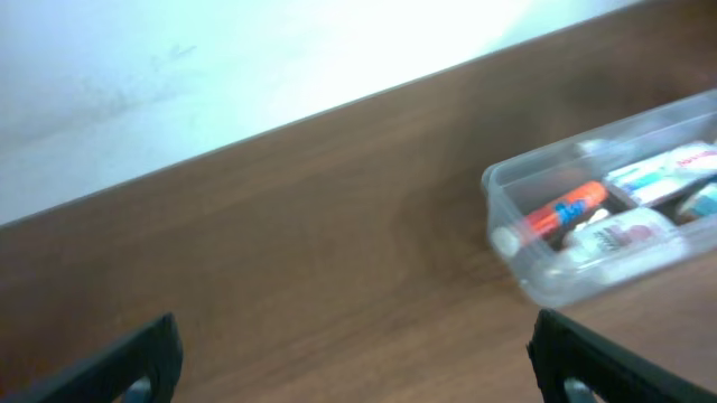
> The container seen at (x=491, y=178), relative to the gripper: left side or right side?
right
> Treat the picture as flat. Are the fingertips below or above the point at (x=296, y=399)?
above
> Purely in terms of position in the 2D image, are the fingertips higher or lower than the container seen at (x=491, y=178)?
lower
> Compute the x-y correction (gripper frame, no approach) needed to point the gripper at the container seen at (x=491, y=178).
5.1 in to the right and 2.6 in down
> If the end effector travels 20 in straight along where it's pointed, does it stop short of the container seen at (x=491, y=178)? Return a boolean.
false
